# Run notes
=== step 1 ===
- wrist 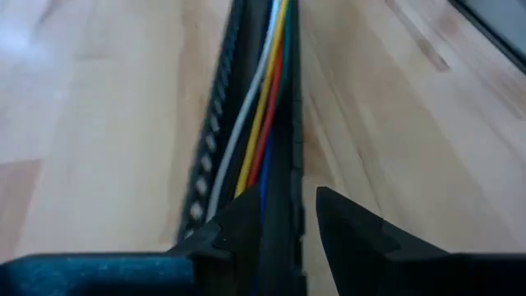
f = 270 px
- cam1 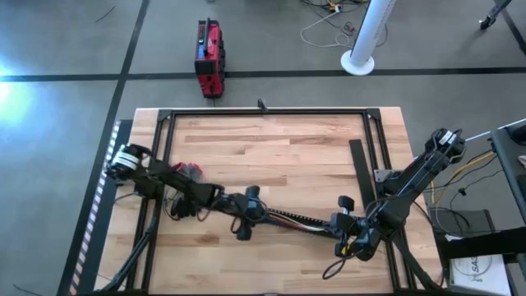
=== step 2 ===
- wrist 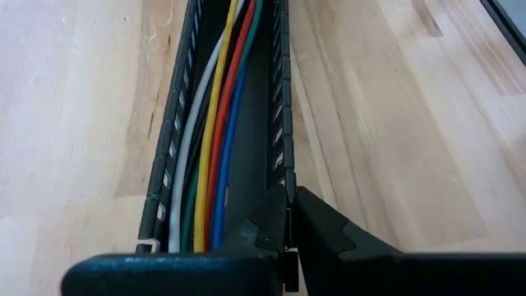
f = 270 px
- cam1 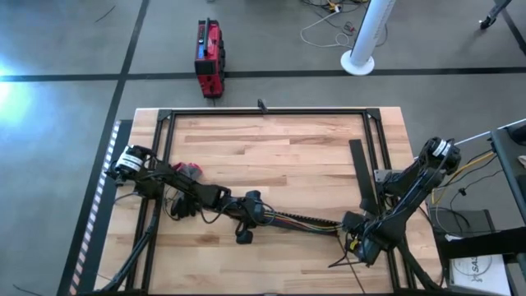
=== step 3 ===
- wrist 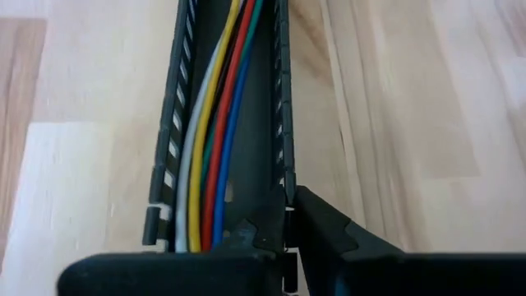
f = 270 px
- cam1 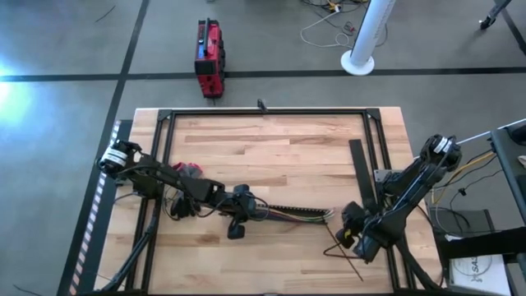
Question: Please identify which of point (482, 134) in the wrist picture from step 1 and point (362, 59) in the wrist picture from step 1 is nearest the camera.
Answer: point (482, 134) in the wrist picture from step 1

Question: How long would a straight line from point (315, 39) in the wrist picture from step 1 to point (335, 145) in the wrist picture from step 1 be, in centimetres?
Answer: about 12.2cm

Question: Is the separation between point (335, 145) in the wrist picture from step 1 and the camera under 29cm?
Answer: yep

